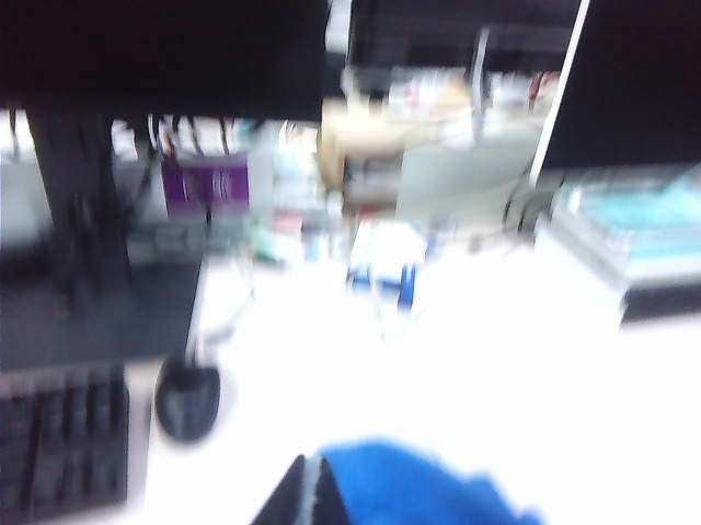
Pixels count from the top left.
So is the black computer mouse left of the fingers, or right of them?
left
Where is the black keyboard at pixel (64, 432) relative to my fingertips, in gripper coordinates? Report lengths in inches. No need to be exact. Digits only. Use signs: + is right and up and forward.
[-10, -10, 10]
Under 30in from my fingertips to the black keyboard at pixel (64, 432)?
Yes.
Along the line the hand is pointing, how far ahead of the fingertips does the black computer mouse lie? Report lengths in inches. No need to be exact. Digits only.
12
